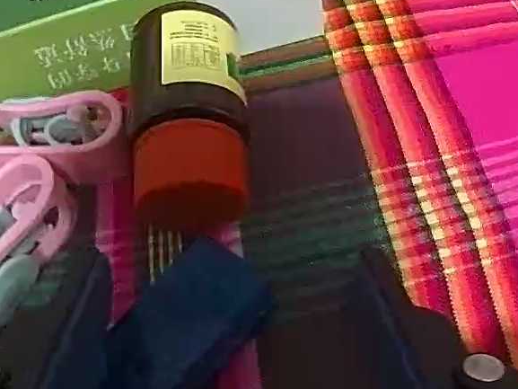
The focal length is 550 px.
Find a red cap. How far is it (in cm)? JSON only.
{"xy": [191, 165], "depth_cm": 12.1}
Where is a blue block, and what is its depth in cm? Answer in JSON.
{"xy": [206, 304], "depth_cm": 11.5}
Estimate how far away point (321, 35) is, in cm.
17.4
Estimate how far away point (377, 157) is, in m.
0.144
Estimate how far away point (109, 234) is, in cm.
14.4
